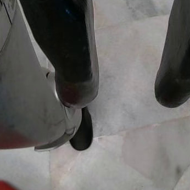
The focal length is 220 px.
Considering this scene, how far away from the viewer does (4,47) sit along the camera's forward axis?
0.117 m

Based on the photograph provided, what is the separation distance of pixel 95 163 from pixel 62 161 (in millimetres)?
90

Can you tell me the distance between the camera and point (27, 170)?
23.48 inches

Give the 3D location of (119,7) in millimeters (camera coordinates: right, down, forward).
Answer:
(73, -259, 646)

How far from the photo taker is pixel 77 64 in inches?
2.66

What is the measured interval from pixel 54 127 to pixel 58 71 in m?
0.168

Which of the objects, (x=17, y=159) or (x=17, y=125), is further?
(x=17, y=159)

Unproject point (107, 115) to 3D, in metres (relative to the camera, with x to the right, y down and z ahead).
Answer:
(0.036, 0.058, 0.608)

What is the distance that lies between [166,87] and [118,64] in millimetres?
545

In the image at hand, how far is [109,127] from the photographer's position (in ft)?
1.984

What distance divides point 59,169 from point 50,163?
30 millimetres

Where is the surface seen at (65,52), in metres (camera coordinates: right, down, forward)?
(-0.008, -0.012, 0.062)

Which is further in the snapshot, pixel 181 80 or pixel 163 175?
pixel 163 175

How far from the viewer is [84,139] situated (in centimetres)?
57.4

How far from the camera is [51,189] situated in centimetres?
58.8

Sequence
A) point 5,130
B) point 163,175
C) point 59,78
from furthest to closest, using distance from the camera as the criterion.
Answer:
point 163,175 > point 5,130 > point 59,78

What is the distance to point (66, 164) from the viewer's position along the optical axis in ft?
1.952

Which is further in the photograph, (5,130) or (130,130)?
(130,130)

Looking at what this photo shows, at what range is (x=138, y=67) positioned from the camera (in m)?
0.622

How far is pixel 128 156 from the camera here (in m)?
0.594

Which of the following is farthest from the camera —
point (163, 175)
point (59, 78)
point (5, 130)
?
point (163, 175)

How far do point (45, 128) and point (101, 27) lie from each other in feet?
1.634

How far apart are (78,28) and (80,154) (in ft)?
1.877
